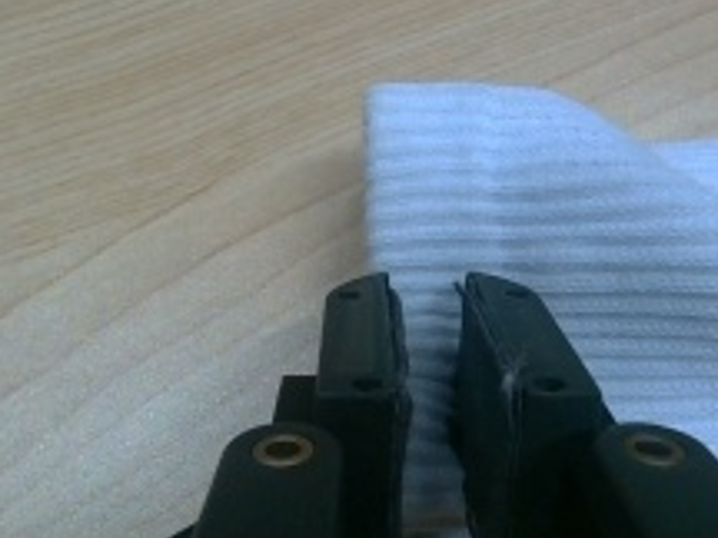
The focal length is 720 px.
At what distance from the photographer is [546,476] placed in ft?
0.239

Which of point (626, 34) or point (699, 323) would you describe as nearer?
point (699, 323)

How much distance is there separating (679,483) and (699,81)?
11.1cm

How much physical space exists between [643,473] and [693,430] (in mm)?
38

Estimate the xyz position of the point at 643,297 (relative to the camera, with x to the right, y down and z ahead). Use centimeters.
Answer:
(4.0, 0.4, 10.1)

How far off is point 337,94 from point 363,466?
0.310 ft

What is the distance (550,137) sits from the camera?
0.348 feet

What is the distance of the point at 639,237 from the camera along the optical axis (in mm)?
103

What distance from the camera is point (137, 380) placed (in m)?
0.120

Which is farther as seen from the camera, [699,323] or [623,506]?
[699,323]

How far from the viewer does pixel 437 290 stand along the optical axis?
101mm

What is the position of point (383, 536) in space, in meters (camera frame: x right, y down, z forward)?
(0.003, 0.028, 0.073)

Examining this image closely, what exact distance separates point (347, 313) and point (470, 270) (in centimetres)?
2.3

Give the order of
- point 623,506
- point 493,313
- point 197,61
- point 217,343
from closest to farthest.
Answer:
point 623,506 → point 493,313 → point 217,343 → point 197,61

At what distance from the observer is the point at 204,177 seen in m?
0.140

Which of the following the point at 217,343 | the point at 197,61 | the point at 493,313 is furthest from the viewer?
the point at 197,61

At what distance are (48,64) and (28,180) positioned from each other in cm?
3.0

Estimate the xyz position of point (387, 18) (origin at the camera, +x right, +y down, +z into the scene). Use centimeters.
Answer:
(0.6, -5.4, 15.9)

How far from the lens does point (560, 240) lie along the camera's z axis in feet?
0.340

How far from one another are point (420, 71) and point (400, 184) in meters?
0.055

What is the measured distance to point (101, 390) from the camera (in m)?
0.120

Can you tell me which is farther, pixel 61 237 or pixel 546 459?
pixel 61 237

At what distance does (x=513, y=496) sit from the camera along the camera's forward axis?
0.073 m
